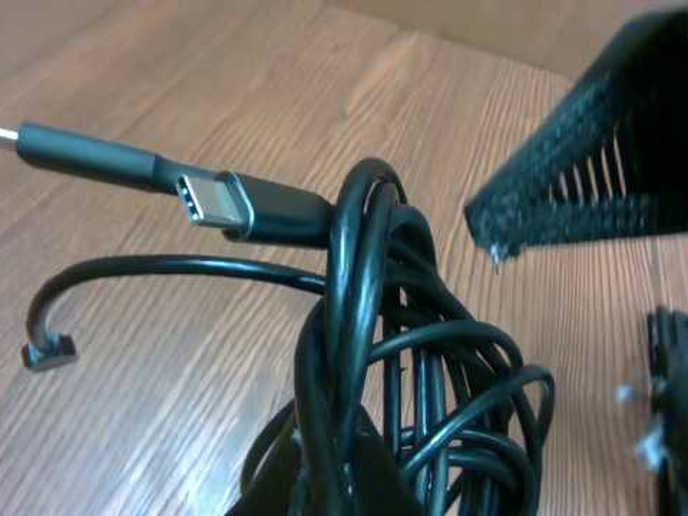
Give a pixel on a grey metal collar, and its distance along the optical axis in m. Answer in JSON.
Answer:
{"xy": [224, 201], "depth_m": 0.090}

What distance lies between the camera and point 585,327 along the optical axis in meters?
0.432

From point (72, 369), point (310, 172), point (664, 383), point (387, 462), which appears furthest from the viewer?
point (310, 172)

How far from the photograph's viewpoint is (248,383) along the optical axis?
1.179 feet

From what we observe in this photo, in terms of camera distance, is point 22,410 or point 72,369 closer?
point 22,410

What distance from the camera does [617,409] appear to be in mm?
387

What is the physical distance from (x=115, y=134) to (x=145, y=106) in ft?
0.181

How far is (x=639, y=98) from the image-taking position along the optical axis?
4.93 inches

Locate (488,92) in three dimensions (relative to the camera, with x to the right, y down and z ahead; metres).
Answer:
(0.200, -0.230, 0.647)

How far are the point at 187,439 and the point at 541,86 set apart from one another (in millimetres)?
647

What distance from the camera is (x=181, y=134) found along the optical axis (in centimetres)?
51.8

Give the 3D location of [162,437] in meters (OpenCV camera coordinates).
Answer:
(-0.129, 0.128, 0.328)

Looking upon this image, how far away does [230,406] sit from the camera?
348 millimetres

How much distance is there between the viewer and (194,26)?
25.67 inches

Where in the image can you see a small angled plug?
[49,354]

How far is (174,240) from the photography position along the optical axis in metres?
0.431

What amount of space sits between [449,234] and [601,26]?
409 mm

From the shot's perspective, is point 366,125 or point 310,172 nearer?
point 310,172

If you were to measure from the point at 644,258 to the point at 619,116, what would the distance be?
44.4 centimetres
